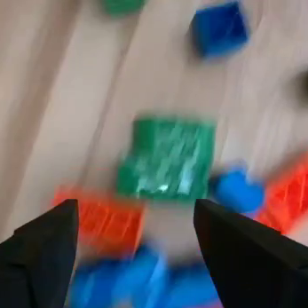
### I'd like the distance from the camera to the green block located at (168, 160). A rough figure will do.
20 cm

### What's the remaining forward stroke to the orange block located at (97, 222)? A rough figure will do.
7 cm

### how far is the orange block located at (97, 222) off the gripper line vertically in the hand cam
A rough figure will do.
down by 5 cm

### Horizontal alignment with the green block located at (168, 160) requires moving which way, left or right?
right

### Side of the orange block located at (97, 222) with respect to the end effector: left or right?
left

